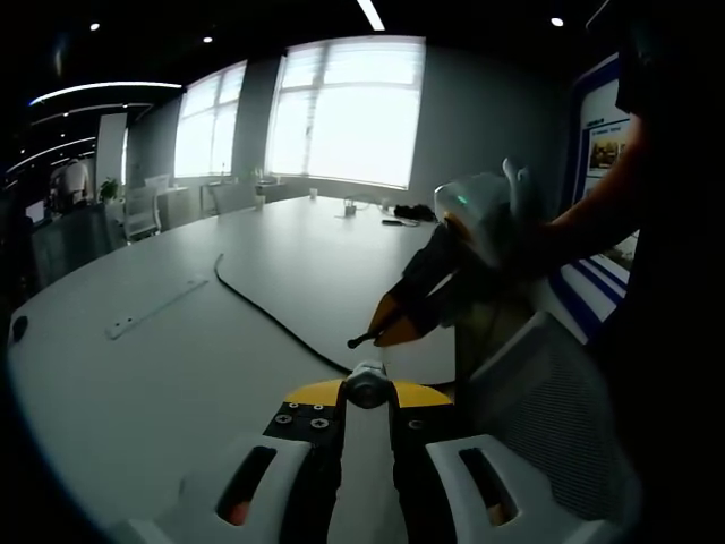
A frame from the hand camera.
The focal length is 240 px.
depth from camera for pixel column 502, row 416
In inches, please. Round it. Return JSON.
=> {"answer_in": 9}
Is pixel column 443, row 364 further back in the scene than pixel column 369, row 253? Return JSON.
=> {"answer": false}
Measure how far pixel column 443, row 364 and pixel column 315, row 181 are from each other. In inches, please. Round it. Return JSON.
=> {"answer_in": 102}
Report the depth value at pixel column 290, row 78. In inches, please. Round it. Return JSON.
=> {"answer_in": 87}
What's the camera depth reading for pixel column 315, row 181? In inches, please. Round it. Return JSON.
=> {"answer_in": 101}
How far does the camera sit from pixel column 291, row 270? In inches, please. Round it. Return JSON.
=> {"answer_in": 24}
